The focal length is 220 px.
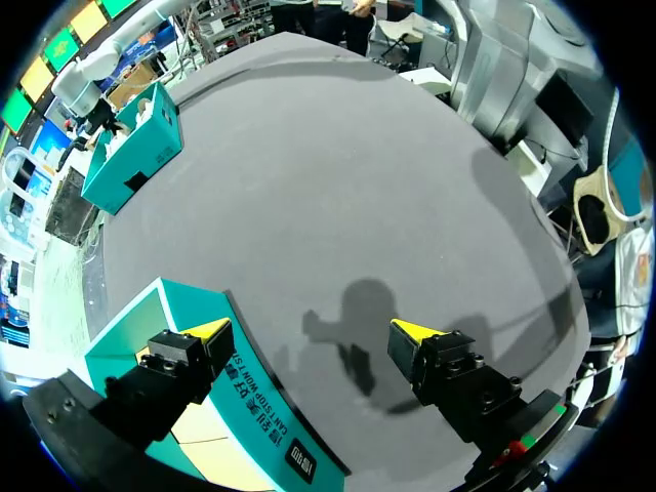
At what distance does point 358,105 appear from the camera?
1.319 ft

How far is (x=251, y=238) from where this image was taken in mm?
332

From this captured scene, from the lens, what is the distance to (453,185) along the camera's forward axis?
1.052 feet

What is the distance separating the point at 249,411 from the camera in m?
0.171

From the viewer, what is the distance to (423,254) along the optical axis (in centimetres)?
29.4

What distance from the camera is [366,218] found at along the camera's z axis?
320 millimetres

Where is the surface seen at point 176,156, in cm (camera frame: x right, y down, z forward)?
(-36.7, -22.7, 43.0)

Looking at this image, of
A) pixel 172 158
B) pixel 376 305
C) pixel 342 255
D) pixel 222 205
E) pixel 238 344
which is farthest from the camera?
pixel 172 158

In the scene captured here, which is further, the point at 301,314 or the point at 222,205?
the point at 222,205

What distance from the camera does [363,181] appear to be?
34.0 centimetres

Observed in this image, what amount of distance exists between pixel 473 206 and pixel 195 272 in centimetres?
49.3

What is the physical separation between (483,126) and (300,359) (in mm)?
912

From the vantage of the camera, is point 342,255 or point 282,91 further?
point 282,91

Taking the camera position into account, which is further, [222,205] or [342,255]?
[222,205]

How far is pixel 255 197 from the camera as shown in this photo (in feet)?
1.164

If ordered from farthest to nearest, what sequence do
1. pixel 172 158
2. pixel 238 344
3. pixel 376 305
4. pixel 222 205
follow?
pixel 172 158, pixel 222 205, pixel 376 305, pixel 238 344

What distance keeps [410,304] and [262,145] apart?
0.390 metres

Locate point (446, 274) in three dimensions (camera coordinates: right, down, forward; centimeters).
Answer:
(18.5, 4.2, 28.0)

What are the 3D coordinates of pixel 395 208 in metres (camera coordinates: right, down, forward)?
(0.115, -0.057, 0.320)

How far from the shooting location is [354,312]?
282 millimetres

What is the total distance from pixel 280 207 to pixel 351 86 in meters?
0.370

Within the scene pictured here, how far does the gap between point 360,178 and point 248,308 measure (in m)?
0.269

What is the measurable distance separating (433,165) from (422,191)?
65 millimetres
